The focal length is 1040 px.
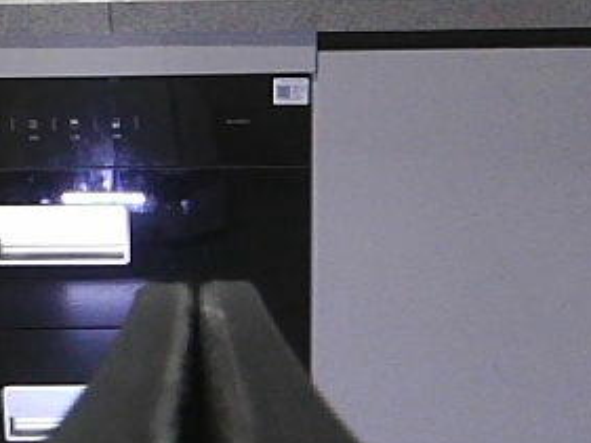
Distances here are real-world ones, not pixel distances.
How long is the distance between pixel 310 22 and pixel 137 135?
23.4cm

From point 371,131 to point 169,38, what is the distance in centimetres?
25.1

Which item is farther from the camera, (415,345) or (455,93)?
(415,345)

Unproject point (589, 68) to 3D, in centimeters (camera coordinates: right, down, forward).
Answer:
(32.0, -16.9, 117.0)

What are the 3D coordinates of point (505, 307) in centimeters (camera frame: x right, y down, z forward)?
(24.4, 9.8, 128.0)

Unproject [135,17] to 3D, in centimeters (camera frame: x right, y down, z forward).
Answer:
(-16.9, -21.7, 109.1)

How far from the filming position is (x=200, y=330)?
9.7 cm

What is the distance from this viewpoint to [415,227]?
4.064 ft

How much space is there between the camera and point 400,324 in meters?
1.28

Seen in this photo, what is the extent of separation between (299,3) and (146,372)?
3.440ft

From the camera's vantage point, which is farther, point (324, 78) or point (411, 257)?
point (411, 257)

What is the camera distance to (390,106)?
1169 millimetres

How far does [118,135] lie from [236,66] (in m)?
0.16

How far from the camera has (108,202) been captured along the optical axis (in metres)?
1.20

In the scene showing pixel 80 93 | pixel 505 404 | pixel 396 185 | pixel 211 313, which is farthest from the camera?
pixel 505 404

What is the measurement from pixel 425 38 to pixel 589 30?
0.18 m

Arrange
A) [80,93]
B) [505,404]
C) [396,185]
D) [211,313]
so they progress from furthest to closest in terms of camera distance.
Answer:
[505,404]
[396,185]
[80,93]
[211,313]

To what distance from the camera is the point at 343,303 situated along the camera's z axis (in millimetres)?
1267

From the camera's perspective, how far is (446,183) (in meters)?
1.21

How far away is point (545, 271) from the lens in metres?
1.27

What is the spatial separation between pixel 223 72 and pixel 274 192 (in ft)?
0.51

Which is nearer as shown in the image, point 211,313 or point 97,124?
point 211,313

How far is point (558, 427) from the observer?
1360mm
